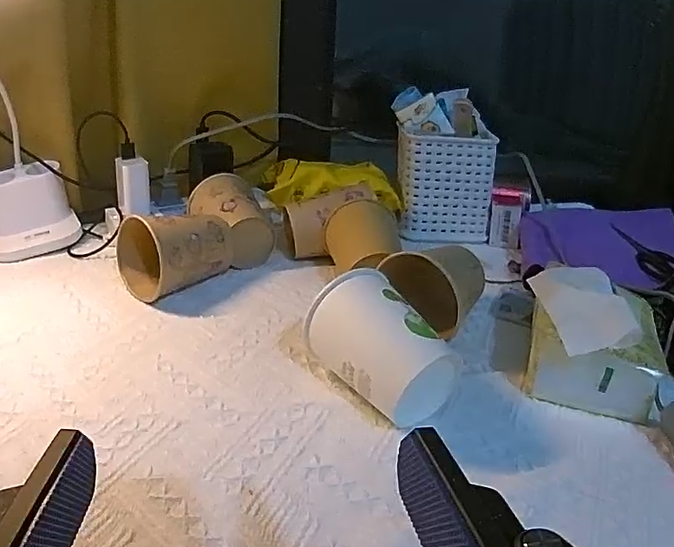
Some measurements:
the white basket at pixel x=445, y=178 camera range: 0.551 metres
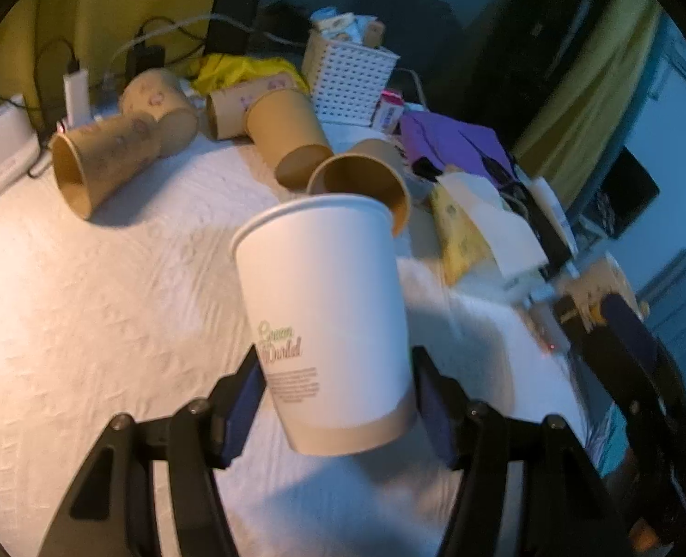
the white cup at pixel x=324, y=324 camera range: 0.087 metres
